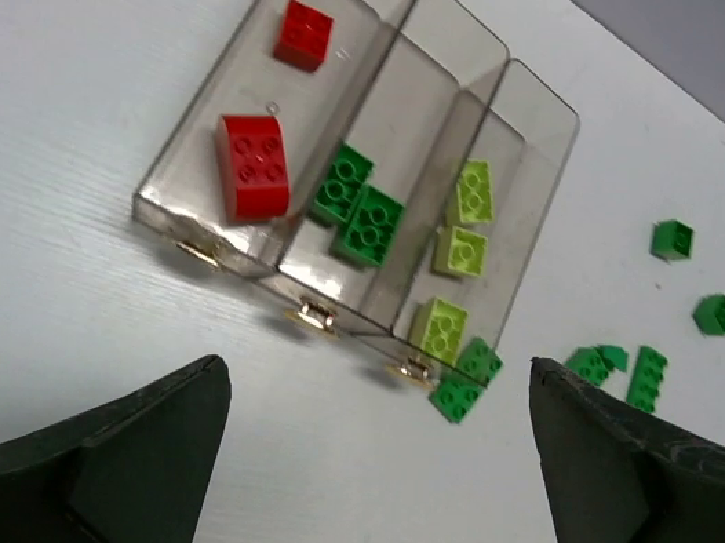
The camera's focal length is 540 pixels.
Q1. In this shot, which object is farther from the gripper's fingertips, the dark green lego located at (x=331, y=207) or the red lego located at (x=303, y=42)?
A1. The red lego

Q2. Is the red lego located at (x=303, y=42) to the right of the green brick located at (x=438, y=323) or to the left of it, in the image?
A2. Left

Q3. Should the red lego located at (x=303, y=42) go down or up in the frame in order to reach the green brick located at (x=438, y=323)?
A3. Down

